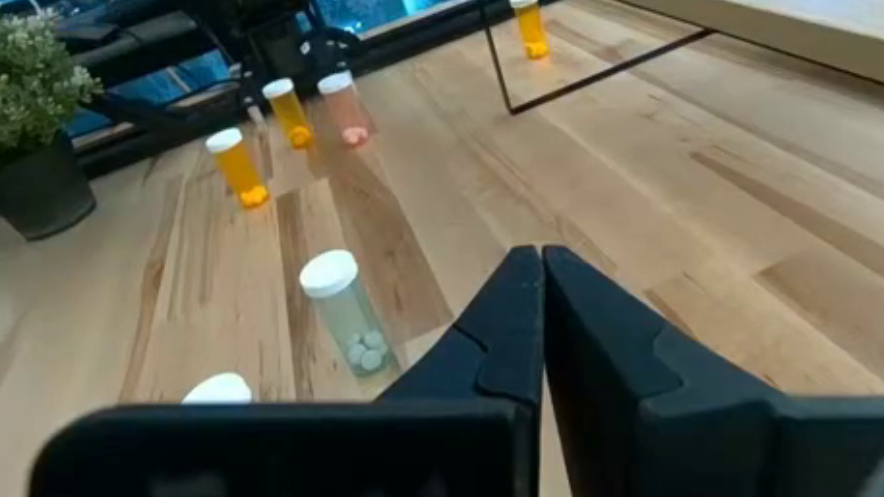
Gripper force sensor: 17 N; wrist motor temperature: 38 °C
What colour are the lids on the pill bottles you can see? The lids are white.
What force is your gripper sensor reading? My gripper force sensor reads 17 N.
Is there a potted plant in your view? Yes, there is a potted plant at the left side of the view.
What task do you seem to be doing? Picking up or sorting pill bottles
Looking at the picture, what's the actual width of the item @ (337,306)? ~2.2 centimeters
